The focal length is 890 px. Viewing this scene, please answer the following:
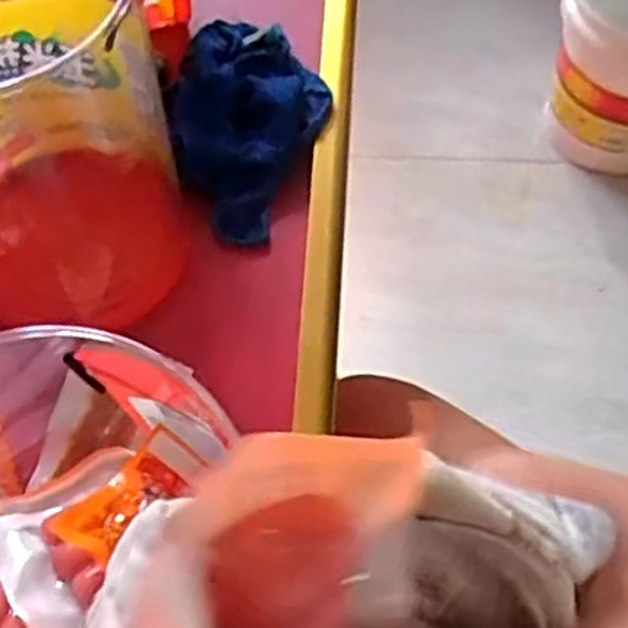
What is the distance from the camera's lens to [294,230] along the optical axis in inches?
21.64

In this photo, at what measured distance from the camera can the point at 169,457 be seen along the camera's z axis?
36.9 cm

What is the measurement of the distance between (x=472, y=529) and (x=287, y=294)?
39.1cm

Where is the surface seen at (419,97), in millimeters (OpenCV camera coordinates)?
(173, -360, 1565)

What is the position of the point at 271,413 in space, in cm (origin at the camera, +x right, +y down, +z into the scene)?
(-2.7, 6.3, 54.5)

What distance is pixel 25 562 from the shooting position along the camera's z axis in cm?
34.8

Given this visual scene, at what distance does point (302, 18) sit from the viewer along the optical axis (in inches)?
27.42

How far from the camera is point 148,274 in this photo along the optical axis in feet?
1.714

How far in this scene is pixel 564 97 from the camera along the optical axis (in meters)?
1.459

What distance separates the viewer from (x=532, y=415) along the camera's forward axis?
4.221 ft

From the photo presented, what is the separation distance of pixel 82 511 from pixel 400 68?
4.421 ft

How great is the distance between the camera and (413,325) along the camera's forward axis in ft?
4.499

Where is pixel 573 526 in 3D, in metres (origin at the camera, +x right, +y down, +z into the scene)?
(0.054, 0.045, 0.187)

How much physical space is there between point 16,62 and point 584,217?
45.03 inches

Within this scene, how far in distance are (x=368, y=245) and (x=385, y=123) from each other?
0.763 feet

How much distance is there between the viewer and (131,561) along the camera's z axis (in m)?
0.144
